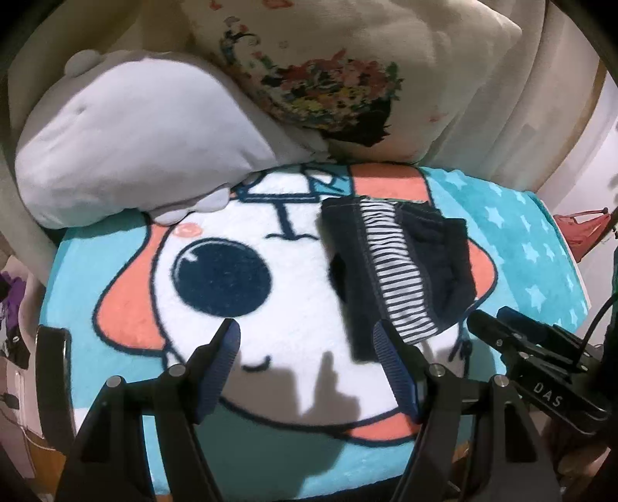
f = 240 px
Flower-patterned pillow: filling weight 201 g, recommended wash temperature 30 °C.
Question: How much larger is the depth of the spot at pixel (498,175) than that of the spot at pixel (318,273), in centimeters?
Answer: about 18 cm

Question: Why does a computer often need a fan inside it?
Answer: A fan moves air over the parts to carry away heat so they don't get too hot.

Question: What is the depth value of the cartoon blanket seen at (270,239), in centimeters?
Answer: about 25 cm

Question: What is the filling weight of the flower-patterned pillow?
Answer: The flower-patterned pillow's filling weighs 201 g.

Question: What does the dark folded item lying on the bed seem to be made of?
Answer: It seems to be made of soft fabric.

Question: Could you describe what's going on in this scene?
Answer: A gripper with two dark fingers is reaching over a bed covered with a colourful cartoon-print cover. A dark folded garment with a striped section lies on it, and a plump pale plush and a flower-patterned pillow sit at the far end.

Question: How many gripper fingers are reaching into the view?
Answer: Two fingers.

